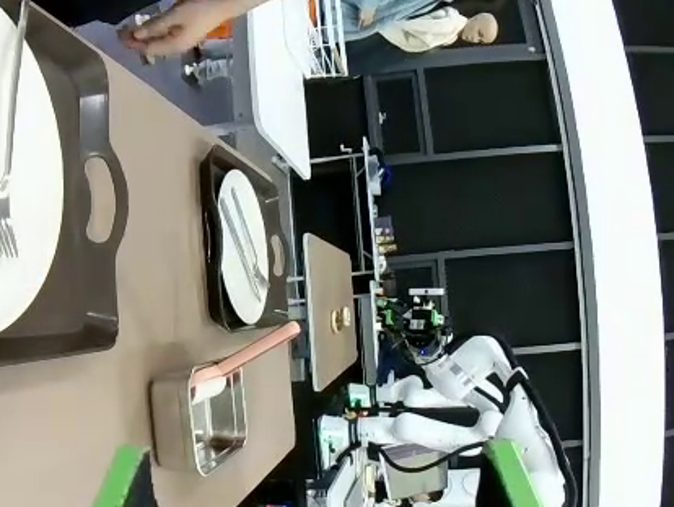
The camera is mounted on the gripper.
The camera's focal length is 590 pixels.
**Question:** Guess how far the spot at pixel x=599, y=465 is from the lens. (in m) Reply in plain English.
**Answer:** From the lens, the spot at pixel x=599, y=465 is about 4.44 m away.

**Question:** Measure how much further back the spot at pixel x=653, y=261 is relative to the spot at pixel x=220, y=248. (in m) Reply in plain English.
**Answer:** The range offset of the spot at pixel x=653, y=261 beyond the spot at pixel x=220, y=248 is 3.64 m.

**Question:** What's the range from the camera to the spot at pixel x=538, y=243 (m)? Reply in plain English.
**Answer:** The depth of the spot at pixel x=538, y=243 is 4.80 m.

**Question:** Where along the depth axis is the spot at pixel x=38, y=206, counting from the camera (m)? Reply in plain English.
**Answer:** Measured from the camera, the spot at pixel x=38, y=206 is 0.43 m away.

